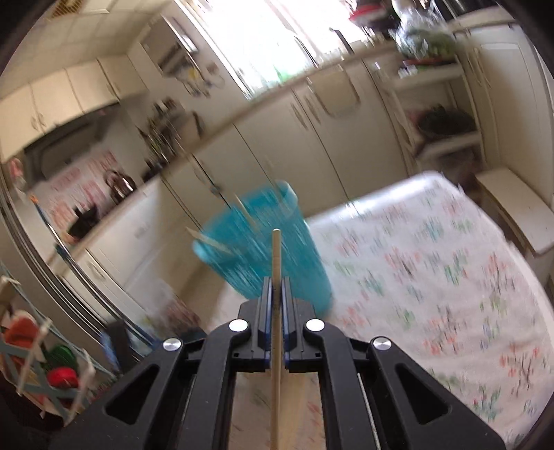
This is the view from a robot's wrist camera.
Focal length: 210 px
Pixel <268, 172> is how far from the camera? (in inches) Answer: approximately 46.4 inches
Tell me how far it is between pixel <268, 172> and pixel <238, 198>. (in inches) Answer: approximately 11.3 inches
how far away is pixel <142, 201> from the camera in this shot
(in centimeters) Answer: approximately 123.3 centimeters
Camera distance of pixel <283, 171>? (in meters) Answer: approximately 1.148 meters
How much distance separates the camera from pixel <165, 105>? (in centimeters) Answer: approximately 147.1 centimeters
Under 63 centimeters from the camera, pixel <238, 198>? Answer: no
